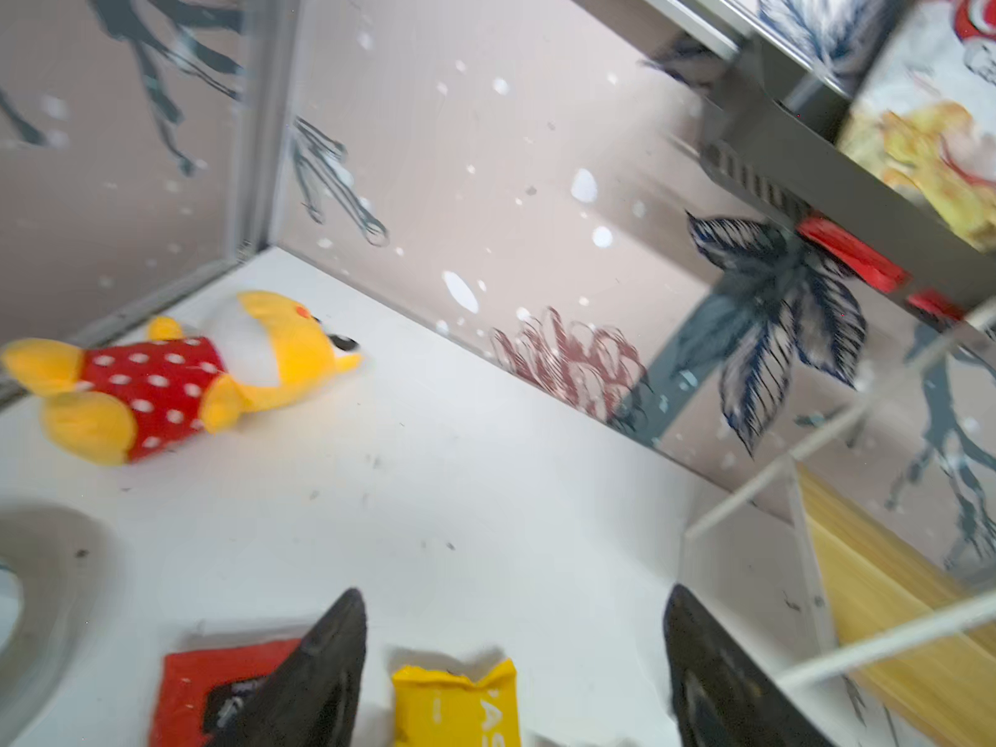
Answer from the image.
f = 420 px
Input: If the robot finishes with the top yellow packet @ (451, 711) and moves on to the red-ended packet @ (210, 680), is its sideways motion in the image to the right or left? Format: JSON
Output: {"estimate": "left"}
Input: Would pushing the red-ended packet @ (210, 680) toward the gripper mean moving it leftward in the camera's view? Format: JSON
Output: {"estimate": "no"}
